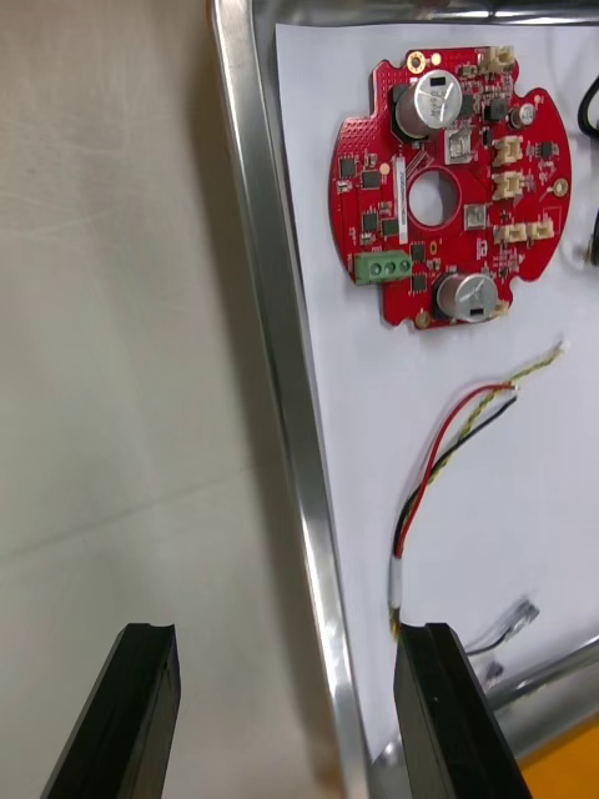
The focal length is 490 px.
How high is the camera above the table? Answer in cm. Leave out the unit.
16.0
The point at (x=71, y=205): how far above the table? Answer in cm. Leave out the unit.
0.0
